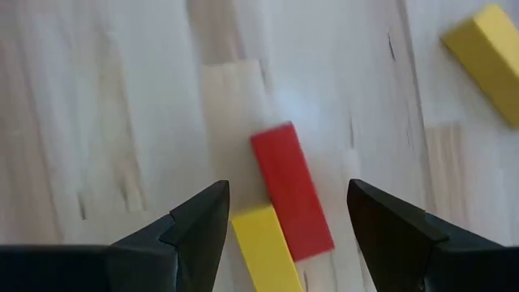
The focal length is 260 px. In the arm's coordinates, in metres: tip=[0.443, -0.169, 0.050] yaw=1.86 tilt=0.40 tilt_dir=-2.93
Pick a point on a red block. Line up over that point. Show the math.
Red block: pixel (289, 188)
Going straight down, the gripper lands at: (279, 183)
Error right in the picture ≈ 0.005 m
Error up in the picture ≈ -0.003 m
Picture right, in the arm's axes = (cos(yaw), sin(yaw)) = (cos(1.86), sin(1.86)) = (-0.285, 0.958)
Picture up, in the arm's axes = (-sin(yaw), cos(yaw)) = (-0.958, -0.285)
Move = error right × picture right + error up × picture up = 0.005 × (-0.285, 0.958) + (-0.003) × (-0.958, -0.285) = (0.001, 0.006) m
New position = tip + move = (0.443, -0.169) + (0.001, 0.006) = (0.444, -0.163) m
Distance to move = √(0.001² + 0.006²) = 0.006 m
Lined up before the move (within 0.02 m)? 0.006 < 0.02, so yes
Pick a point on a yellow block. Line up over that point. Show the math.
Yellow block: pixel (265, 248)
Going straight down, the gripper lands at: (279, 183)
Error right in the picture ≈ -0.008 m
Error up in the picture ≈ -0.035 m
Picture right, in the arm's axes = (cos(yaw), sin(yaw)) = (cos(1.86), sin(1.86)) = (-0.285, 0.958)
Picture up, in the arm's axes = (-sin(yaw), cos(yaw)) = (-0.958, -0.285)
Move = error right × picture right + error up × picture up = -0.008 × (-0.285, 0.958) + (-0.035) × (-0.958, -0.285) = (0.036, 0.002) m
New position = tip + move = (0.443, -0.169) + (0.036, 0.002) = (0.479, -0.167) m
Distance to move = √(0.036² + 0.002²) = 0.036 m
Lined up before the move (within 0.02 m)? 0.036 ≥ 0.02, so no
